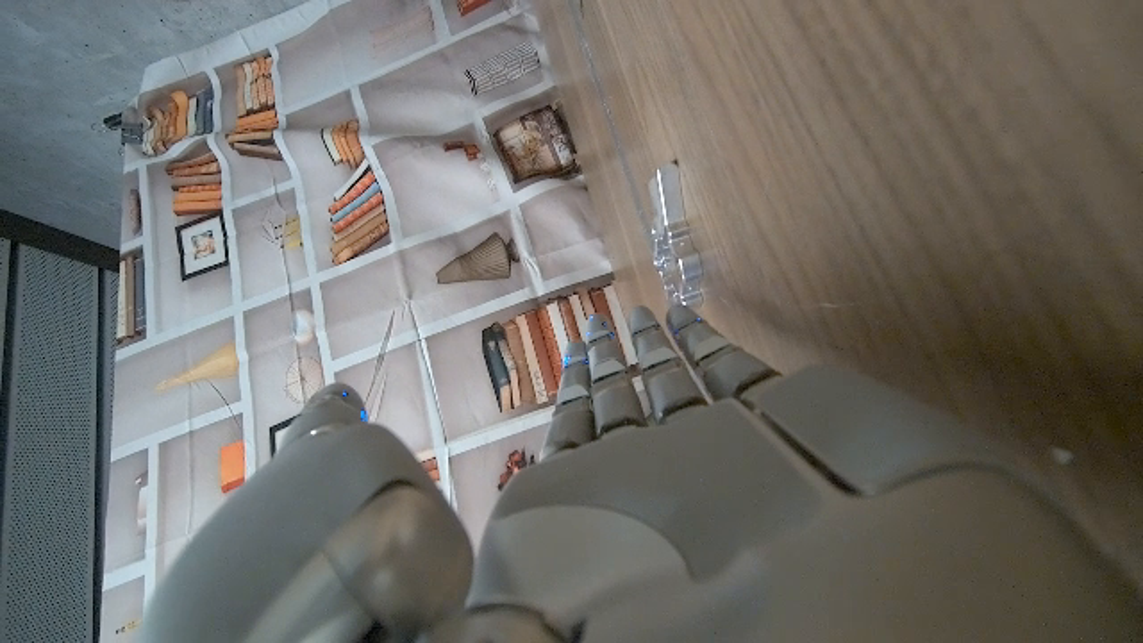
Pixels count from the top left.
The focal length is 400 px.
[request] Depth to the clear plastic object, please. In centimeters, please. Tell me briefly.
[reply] About 23.8 cm from the camera.
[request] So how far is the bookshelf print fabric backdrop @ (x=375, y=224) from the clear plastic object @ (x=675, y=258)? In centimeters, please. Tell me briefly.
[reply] Straight line: 60.0 cm.
